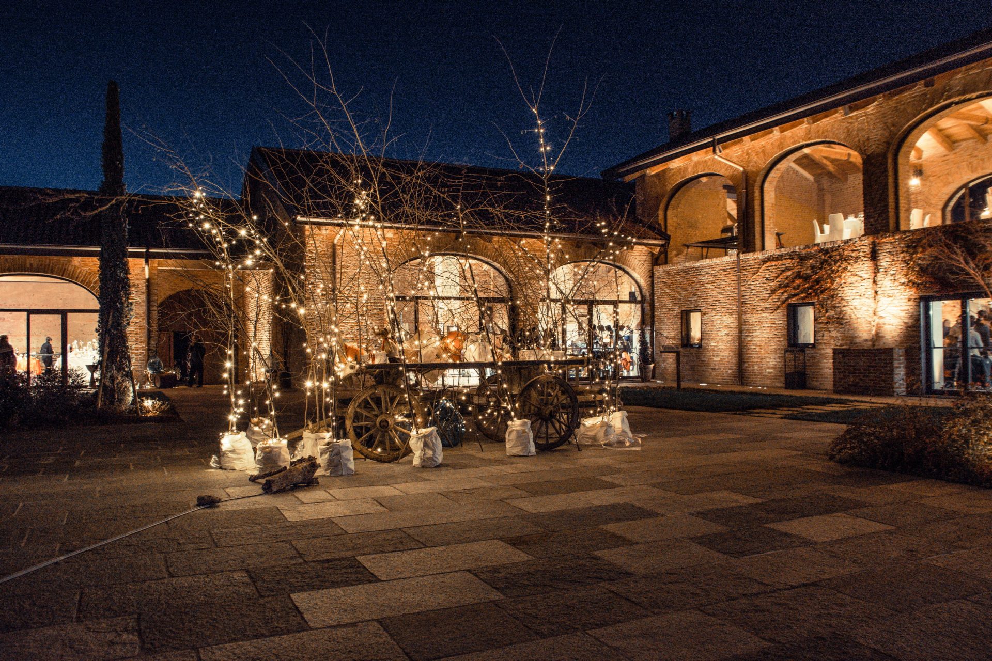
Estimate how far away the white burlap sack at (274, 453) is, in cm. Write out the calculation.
Edges: (255, 458), (290, 458)
Real size ~ 28.8 cm
Apparent size = 290 - 255 = 35 px
Focal length ~ 720 px
Depth = focal length * real size / apparent size = 720 * 28.8 / 35 = 592.5 cm
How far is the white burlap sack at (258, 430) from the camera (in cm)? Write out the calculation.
Edges: (246, 435), (271, 421)
Real size ~ 27.9 cm
Apparent size = sqrt((271 - 246)**2 + (435 - 421)**2) = 29 px
Depth = focal length * real size / apparent size = 720 * 27.9 / 29 = 692.7 cm
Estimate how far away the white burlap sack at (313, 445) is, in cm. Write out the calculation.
Edges: (292, 459), (331, 432)
Real size ~ 42.2 cm
Apparent size = sqrt((331 - 292)**2 + (459 - 432)**2) = 47 px
Depth = focal length * real size / apparent size = 720 * 42.2 / 47 = 646.5 cm
